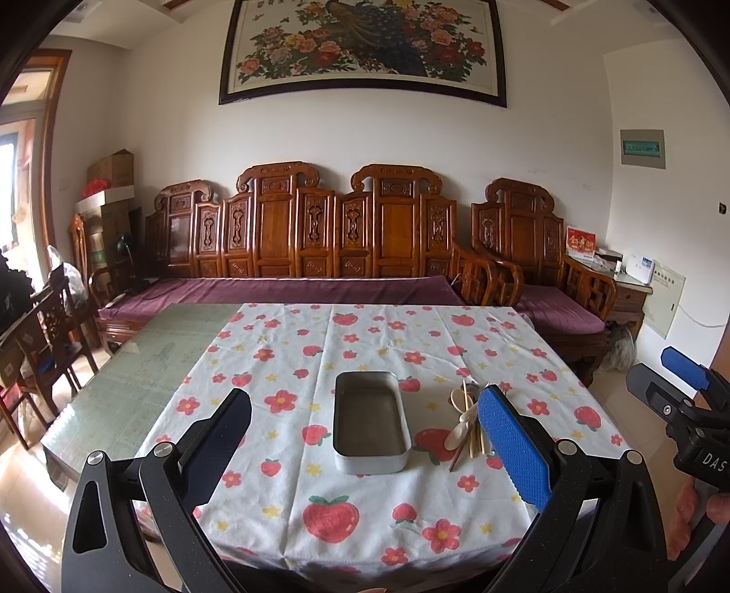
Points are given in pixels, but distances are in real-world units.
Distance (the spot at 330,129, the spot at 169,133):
119 centimeters
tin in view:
yes
